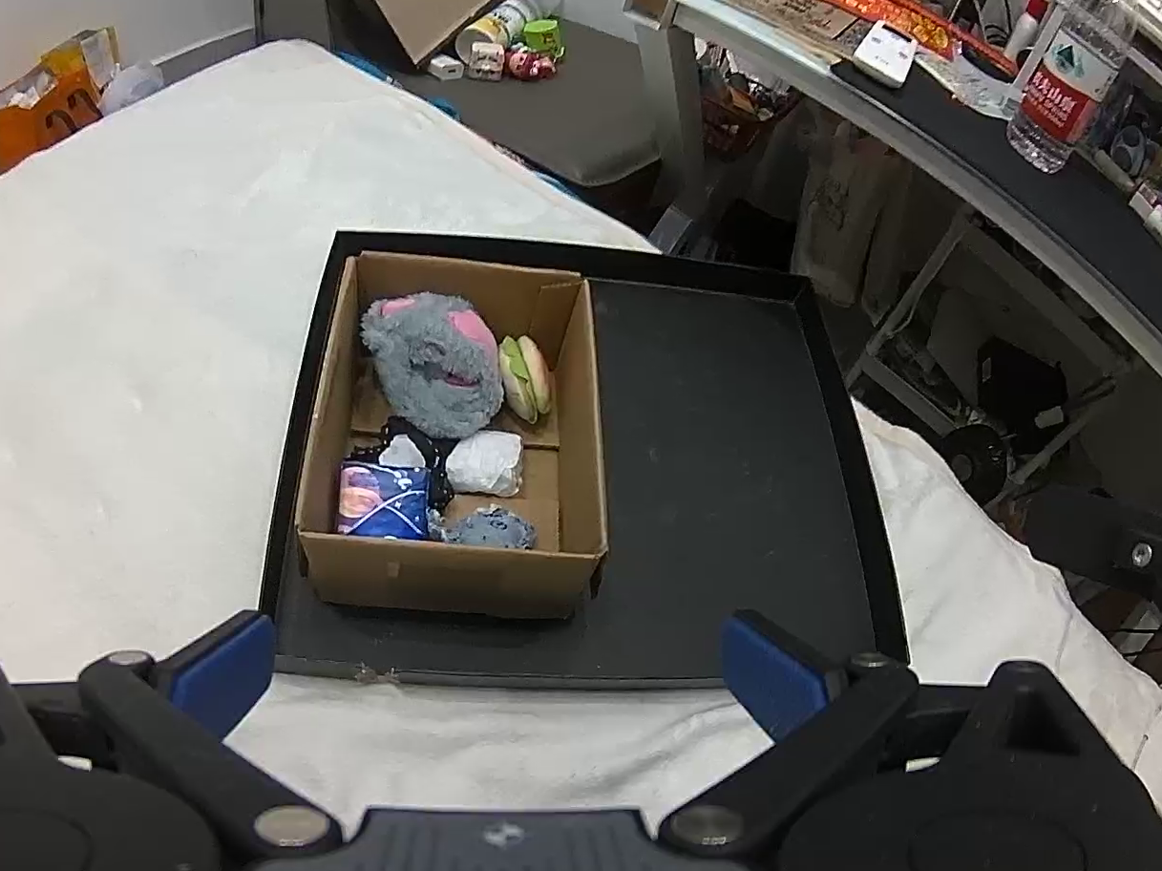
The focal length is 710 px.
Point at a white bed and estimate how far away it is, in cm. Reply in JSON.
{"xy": [31, 385], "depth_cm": 46.7}
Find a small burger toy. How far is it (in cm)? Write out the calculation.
Pixel: (525, 380)
Opposite edges: (517, 338), (536, 423)
Apparent size = sqrt((536 - 517)^2 + (423 - 338)^2) = 87 px
Physical size ≈ 5.8 cm
Depth = focal length * physical size / apparent size = 710 * 5.8 / 87 = 47.3 cm
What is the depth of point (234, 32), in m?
1.520
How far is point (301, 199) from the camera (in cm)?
60.8
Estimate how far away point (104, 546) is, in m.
0.404
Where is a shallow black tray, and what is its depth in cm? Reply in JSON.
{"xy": [728, 471], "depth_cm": 49.5}
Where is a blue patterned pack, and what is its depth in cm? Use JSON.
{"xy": [384, 498], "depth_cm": 39.8}
